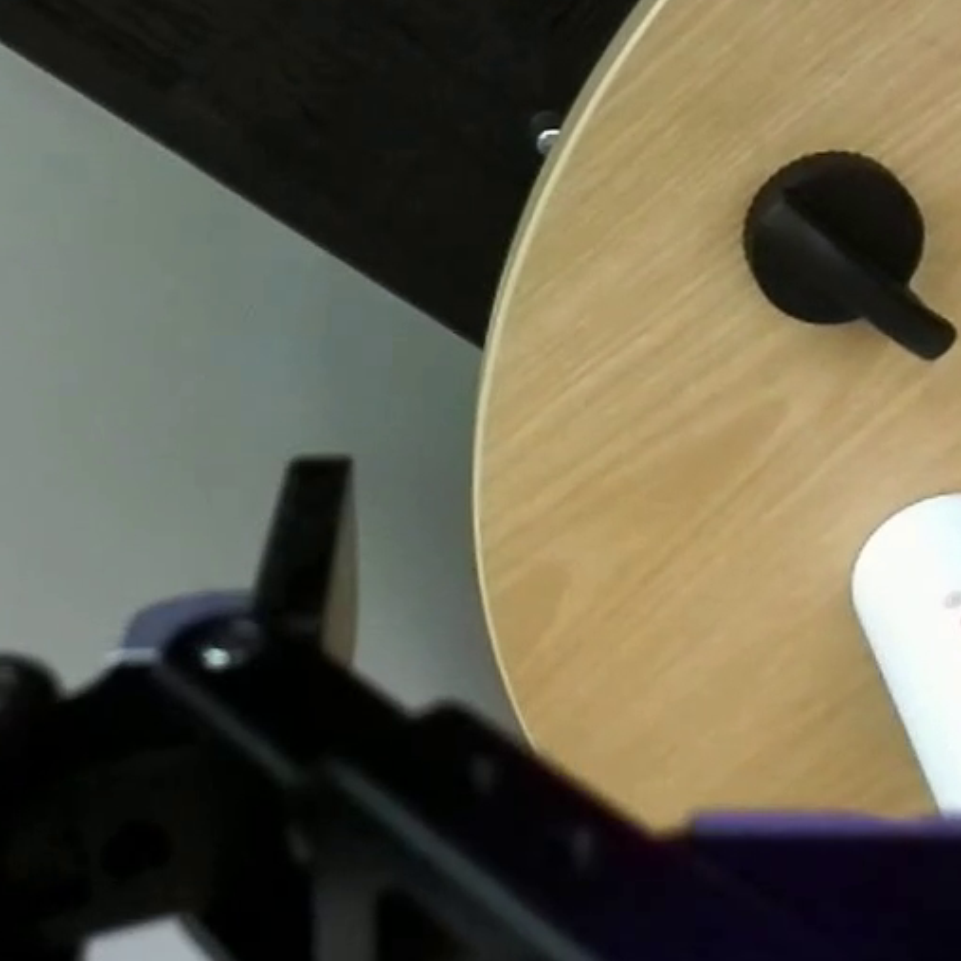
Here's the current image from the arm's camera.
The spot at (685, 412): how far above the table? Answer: 0.0 cm
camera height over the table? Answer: 53.0 cm
